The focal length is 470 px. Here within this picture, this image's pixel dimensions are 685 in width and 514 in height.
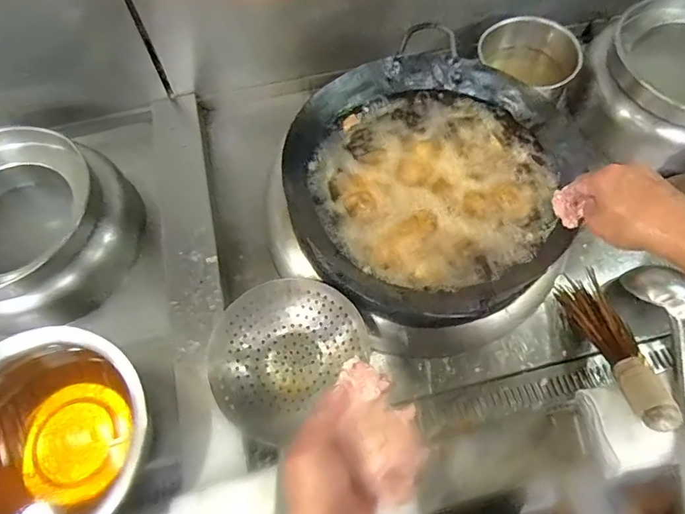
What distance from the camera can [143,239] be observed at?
3.115ft

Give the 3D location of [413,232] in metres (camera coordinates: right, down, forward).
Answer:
(0.102, -0.036, 0.673)

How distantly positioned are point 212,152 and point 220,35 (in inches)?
9.79

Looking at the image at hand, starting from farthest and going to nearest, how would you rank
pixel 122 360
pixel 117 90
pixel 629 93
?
pixel 117 90 > pixel 629 93 > pixel 122 360

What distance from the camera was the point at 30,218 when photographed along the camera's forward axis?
886 millimetres

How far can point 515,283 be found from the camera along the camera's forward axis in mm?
660

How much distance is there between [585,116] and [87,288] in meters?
1.040

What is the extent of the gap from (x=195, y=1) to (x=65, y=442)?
84.3 cm

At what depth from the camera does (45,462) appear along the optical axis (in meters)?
0.699

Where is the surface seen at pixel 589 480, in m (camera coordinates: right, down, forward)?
(0.330, 0.299, 0.626)

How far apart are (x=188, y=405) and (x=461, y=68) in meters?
0.703

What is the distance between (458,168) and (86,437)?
720mm

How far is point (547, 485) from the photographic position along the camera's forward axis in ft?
2.073

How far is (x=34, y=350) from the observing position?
0.621 m

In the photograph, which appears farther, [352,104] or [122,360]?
[352,104]

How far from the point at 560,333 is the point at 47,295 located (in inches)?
35.74

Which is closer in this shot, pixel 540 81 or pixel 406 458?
pixel 406 458

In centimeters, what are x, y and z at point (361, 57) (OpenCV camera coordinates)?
(4.1, -43.8, 103.2)

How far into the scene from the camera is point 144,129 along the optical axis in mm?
1084

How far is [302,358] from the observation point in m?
0.758

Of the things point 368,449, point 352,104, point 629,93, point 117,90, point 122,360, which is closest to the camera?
point 368,449

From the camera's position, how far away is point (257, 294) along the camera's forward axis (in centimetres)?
75.0
